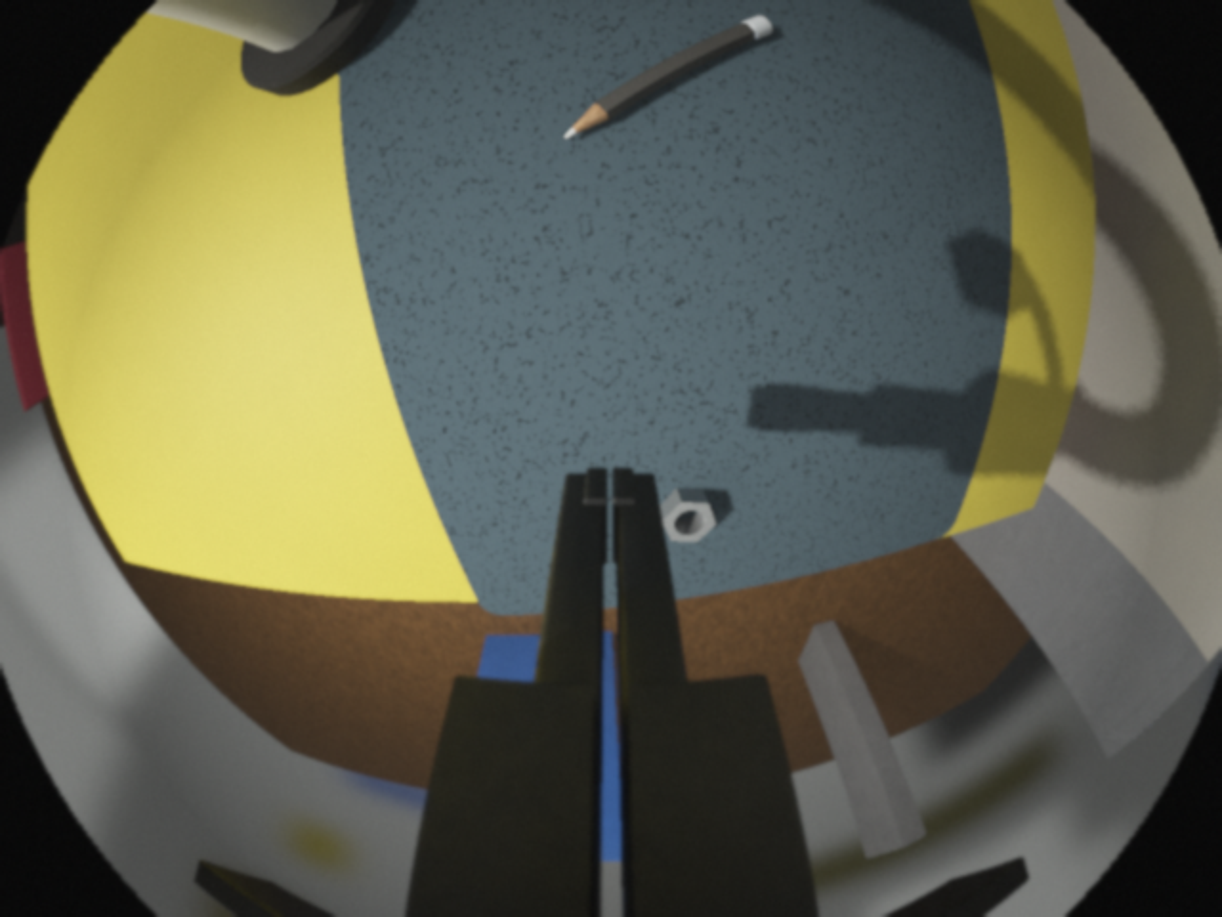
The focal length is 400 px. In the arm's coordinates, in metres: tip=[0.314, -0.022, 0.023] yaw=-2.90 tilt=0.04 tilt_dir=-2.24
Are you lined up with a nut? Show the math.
Nut: pixel (692, 524)
Going straight down, the gripper lands at: (604, 406)
Offset right in the picture ~ 0.048 m
Offset up in the picture ~ -0.068 m
Picture right, in the arm's axes = (cos(yaw), sin(yaw)) = (cos(-2.90), sin(-2.90)) = (-0.971, -0.239)
Picture up, in the arm's axes = (-sin(yaw), cos(yaw)) = (0.239, -0.971)
Move = offset right * picture right + offset up * picture up = 0.048 * (-0.971, -0.239) + (-0.068) * (0.239, -0.971) = (-0.063, 0.055) m
Goal = tip + move = (0.314, -0.022) + (-0.063, 0.055) = (0.251, 0.033) m
Length of the move = sqrt((-0.063)**2 + 0.055**2) = 0.084 m
Lined up (within 0.02 m)? 0.084 >= 0.02, so no
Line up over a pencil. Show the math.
Pencil: pixel (671, 71)
Going straight down, the gripper lands at: (604, 406)
Offset right in the picture ~ 0.028 m
Offset up in the picture ~ 0.154 m
Picture right, in the arm's axes = (cos(yaw), sin(yaw)) = (cos(-2.90), sin(-2.90)) = (-0.971, -0.239)
Picture up, in the arm's axes = (-sin(yaw), cos(yaw)) = (0.239, -0.971)
Move = offset right * picture right + offset up * picture up = 0.028 * (-0.971, -0.239) + 0.154 * (0.239, -0.971) = (0.010, -0.156) m
Goal = tip + move = (0.314, -0.022) + (0.010, -0.156) = (0.324, -0.178) m
Length of the move = sqrt(0.010**2 + (-0.156)**2) = 0.156 m
Lined up to begin with (within 0.02 m)? 0.156 >= 0.02, so no
